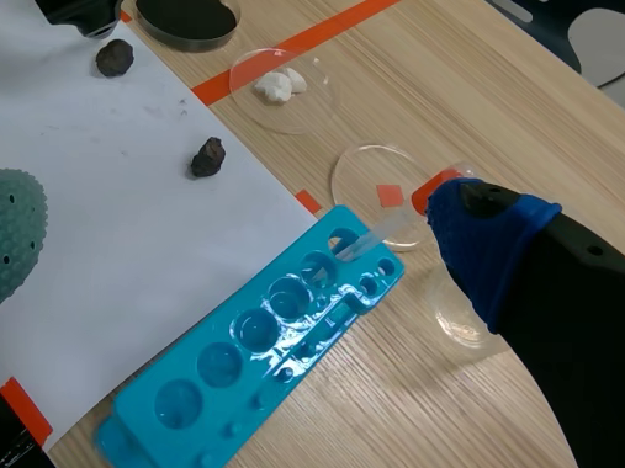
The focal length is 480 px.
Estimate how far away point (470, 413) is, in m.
0.300
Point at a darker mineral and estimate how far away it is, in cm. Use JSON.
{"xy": [208, 159], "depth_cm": 32.4}
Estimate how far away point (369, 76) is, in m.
0.439
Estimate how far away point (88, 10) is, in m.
0.294
